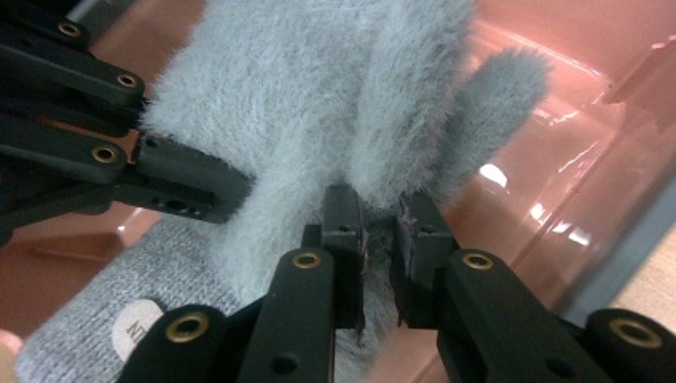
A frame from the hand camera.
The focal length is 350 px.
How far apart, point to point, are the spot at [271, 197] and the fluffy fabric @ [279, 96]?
3.0 centimeters.
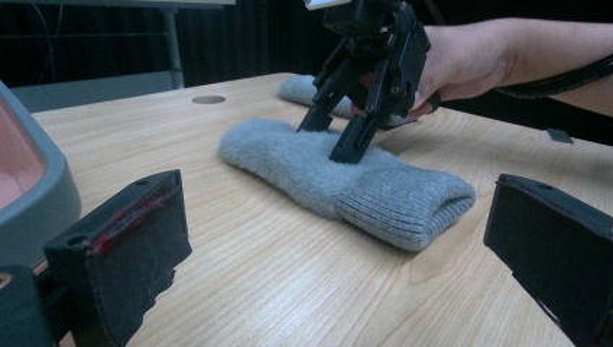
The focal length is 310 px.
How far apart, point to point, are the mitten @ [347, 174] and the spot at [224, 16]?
130.3 centimeters.
